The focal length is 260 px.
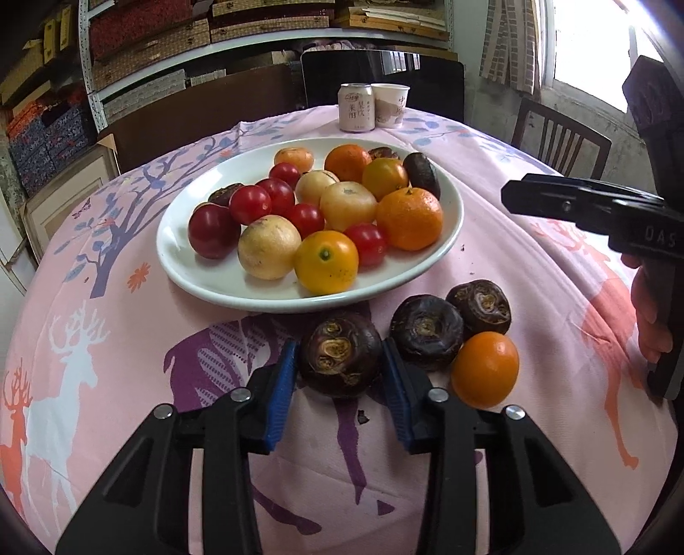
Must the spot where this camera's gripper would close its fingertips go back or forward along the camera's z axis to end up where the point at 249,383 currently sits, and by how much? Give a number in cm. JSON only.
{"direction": "back", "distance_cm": 4.4}

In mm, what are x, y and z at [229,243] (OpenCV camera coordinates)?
(-76, -27, 171)

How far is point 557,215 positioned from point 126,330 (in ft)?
0.95

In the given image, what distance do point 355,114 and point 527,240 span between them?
0.35 m

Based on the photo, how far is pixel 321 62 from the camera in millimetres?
2133

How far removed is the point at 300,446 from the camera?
4.27 inches

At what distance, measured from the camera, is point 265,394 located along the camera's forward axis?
80 millimetres

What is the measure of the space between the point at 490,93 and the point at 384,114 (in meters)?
1.30

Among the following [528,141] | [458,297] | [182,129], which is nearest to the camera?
[458,297]

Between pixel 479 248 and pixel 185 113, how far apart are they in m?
1.17

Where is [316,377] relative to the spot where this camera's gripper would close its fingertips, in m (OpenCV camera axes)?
(-0.009, 0.005, -0.027)

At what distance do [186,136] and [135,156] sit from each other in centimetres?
24.5

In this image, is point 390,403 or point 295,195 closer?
point 390,403

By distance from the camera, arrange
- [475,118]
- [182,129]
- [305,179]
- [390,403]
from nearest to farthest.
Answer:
[390,403], [305,179], [182,129], [475,118]

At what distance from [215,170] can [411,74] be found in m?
1.28

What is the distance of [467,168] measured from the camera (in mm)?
288

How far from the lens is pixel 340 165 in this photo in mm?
221

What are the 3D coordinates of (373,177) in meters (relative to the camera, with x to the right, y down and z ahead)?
(0.027, -0.079, 0.189)

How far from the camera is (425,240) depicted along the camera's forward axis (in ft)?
0.54

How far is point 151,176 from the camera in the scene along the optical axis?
36.1cm

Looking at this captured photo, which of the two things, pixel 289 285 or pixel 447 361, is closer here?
pixel 447 361

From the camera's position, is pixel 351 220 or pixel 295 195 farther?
pixel 295 195

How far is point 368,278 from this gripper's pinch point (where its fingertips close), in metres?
0.05

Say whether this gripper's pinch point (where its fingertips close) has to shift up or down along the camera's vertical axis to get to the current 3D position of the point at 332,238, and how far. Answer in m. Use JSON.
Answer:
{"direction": "up", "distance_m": 0.057}

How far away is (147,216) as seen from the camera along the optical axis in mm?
262

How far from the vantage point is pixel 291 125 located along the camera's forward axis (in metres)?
0.46

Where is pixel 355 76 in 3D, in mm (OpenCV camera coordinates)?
(183, -2125, 2111)
